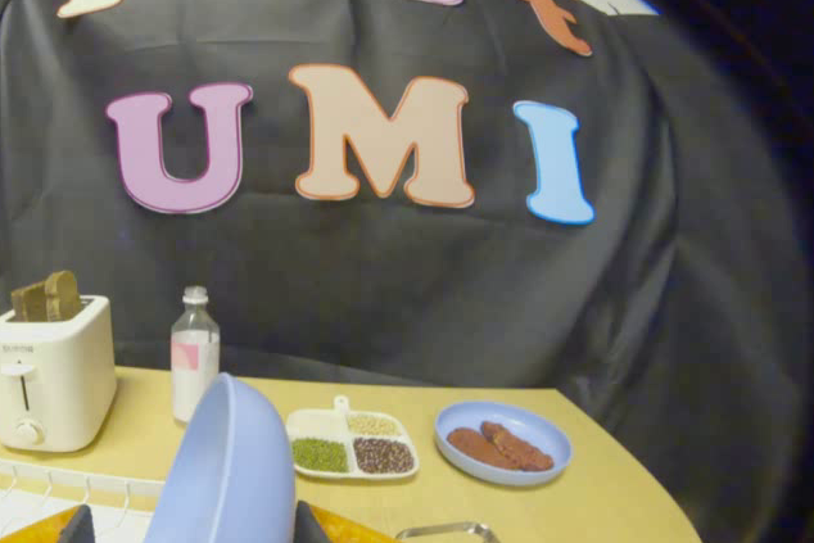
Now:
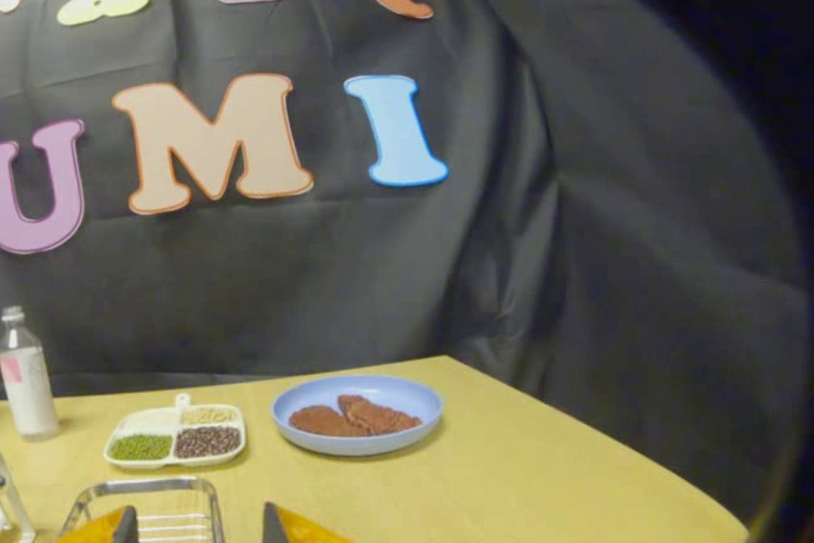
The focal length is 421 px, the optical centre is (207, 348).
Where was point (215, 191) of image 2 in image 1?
[383, 189]
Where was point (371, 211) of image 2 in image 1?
[520, 238]
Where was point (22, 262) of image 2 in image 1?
[160, 221]
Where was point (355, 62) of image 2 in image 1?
[523, 85]
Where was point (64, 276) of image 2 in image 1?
[205, 244]
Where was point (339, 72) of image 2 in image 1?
[510, 93]
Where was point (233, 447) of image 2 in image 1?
[409, 465]
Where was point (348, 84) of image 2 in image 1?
[517, 106]
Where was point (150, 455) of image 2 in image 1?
[333, 465]
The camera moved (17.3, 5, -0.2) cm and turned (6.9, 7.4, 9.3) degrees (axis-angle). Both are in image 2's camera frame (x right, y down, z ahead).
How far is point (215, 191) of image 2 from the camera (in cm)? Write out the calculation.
Same point in image 1: (383, 189)
Lens distortion: too large to triangulate
Estimated depth: about 78.2 cm
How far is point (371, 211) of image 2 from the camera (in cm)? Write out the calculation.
Same point in image 1: (520, 238)
Lens distortion: too large to triangulate
Estimated depth: about 73.4 cm
